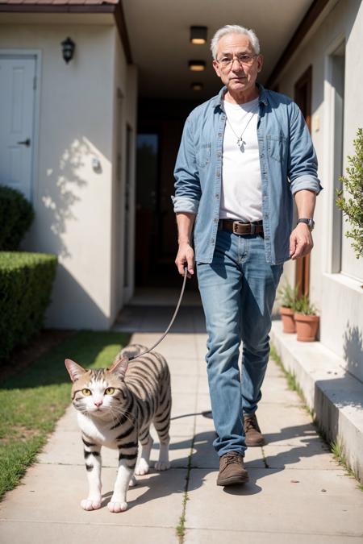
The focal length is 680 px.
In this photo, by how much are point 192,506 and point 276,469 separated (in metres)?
0.65

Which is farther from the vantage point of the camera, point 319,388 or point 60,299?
point 60,299

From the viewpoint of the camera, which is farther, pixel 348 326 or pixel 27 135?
pixel 27 135

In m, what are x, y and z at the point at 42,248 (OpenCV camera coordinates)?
(-1.51, -0.25, 7.36)

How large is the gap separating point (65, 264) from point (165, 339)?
4.69ft

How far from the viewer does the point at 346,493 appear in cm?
313

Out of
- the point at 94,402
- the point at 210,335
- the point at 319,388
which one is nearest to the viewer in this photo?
the point at 94,402

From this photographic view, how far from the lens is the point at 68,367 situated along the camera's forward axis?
292 cm

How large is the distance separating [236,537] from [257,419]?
1694mm

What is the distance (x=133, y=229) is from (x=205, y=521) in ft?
23.8

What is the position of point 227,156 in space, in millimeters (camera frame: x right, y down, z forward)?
(225, -569, 3352)

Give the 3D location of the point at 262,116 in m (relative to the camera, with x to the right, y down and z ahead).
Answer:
(0.40, -0.77, 3.36)

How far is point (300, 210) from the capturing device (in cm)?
324

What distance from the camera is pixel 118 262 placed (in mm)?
8516

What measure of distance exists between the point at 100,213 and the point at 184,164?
12.8 ft

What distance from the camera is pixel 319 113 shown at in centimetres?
624

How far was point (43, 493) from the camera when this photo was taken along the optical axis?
3133 mm

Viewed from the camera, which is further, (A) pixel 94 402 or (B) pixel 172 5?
(B) pixel 172 5

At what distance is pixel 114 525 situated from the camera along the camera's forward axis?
2773 mm

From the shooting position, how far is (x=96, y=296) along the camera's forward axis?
7.41m

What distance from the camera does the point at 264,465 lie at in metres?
3.49

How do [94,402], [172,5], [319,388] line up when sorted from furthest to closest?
[172,5] > [319,388] > [94,402]

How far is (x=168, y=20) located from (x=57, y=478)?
548 centimetres
